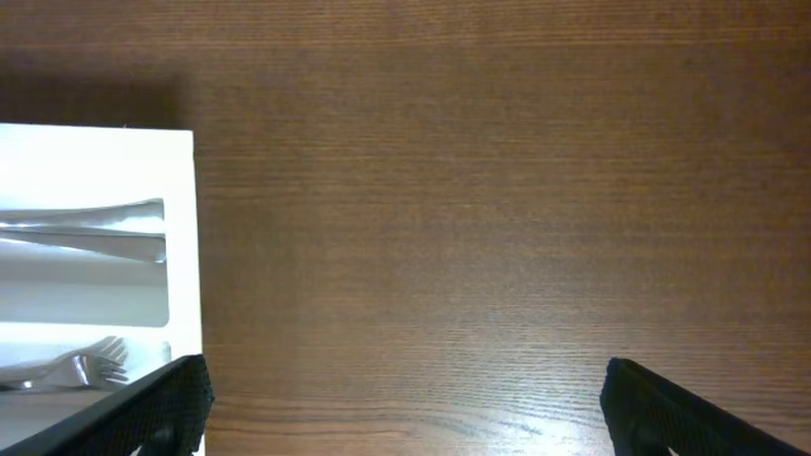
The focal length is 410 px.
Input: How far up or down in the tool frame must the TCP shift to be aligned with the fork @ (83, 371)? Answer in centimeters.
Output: 14.3 cm down
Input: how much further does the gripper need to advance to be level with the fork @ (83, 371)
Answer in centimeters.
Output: 14.6 cm
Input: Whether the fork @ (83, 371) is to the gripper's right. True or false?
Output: false
